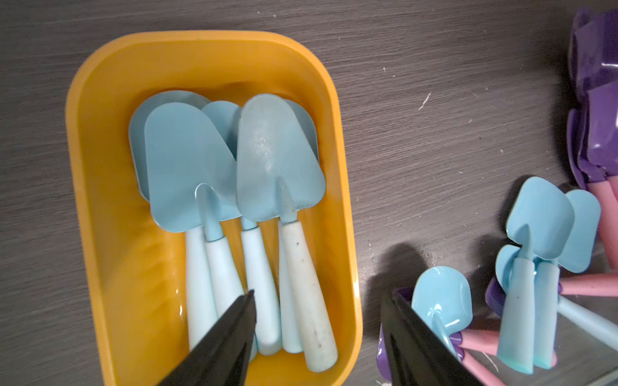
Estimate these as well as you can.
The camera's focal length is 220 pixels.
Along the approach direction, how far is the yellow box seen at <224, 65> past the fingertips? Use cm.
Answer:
~11.0 cm
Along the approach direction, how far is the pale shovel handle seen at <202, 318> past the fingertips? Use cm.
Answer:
~4.4 cm
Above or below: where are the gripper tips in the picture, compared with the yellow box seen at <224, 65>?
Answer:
below
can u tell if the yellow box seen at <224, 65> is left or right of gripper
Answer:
left
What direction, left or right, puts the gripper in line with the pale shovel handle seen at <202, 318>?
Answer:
left
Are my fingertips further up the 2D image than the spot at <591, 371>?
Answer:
yes
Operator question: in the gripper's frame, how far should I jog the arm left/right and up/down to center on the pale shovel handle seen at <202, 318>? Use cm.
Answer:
left 8.7 cm / down 7.3 cm
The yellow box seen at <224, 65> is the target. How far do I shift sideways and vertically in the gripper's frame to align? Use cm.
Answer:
left 6.4 cm / up 9.1 cm
